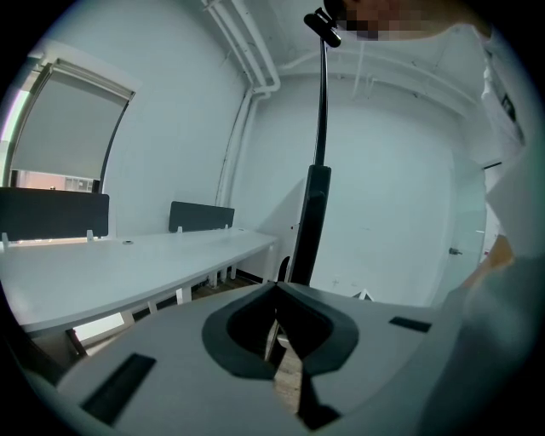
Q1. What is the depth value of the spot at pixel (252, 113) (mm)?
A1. 1494 mm

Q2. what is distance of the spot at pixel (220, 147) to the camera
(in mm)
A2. 1252 mm

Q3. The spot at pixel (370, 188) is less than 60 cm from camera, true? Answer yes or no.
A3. no

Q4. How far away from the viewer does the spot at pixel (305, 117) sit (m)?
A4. 1.45 m

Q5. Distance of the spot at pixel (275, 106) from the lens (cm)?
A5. 156 cm

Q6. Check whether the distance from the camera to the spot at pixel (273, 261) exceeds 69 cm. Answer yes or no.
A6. yes

